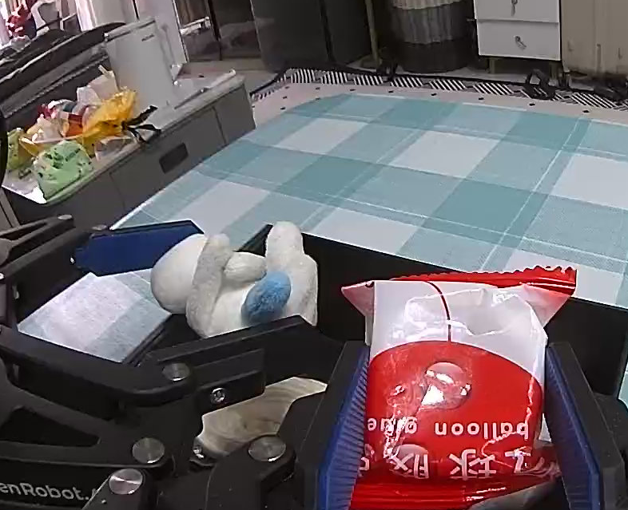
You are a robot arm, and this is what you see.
Operator: Need the farther of the surface at (582, 112) and the surface at (454, 116) from the camera.
Robot: The surface at (582, 112) is further away.
Operator: I'd like the distance from the camera to the surface at (229, 5). No need to be exact.
Robot: Estimated at 266 cm.
Operator: From the camera's point of view, which is nearer: the surface at (361, 490) or the surface at (604, 20)?
Robot: The nearer one is the surface at (361, 490).
Operator: What's the depth of the surface at (613, 366) in this frame? No need to be exact.
Robot: Roughly 14 cm from the viewpoint.
Operator: Where along the depth axis is the surface at (556, 350), counting from the camera? No need to be exact.
Robot: It's 10 cm away.
